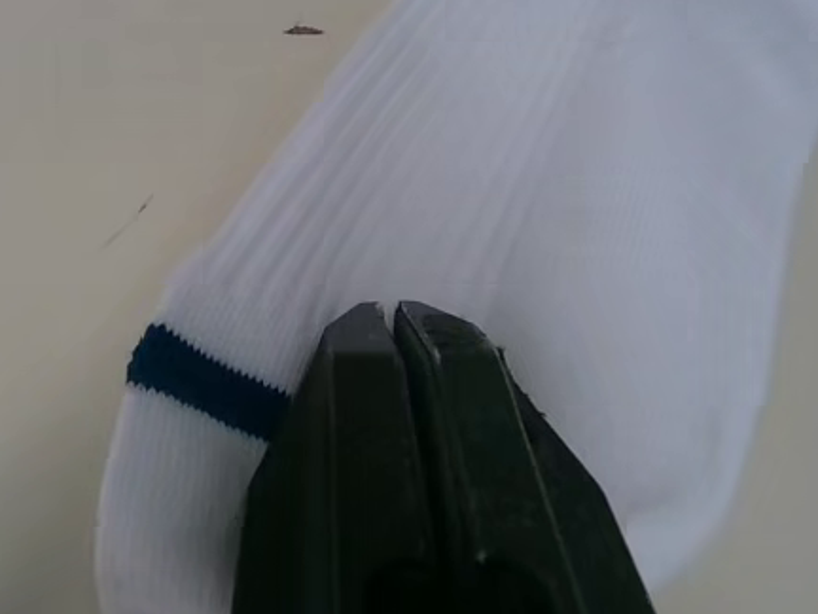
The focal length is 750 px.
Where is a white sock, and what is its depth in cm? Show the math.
Position in the image: (557, 154)
Edges: (268, 166), (771, 346)
Size in the image = √((771 - 268)² + (346 - 166)²) = 534 px
True size ≈ 7.9 cm
Depth = focal length · true size / size in the image = 750 · 7.9 / 534 = 11.1 cm
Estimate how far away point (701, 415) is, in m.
0.101
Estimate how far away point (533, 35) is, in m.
0.126
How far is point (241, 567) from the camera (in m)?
0.061
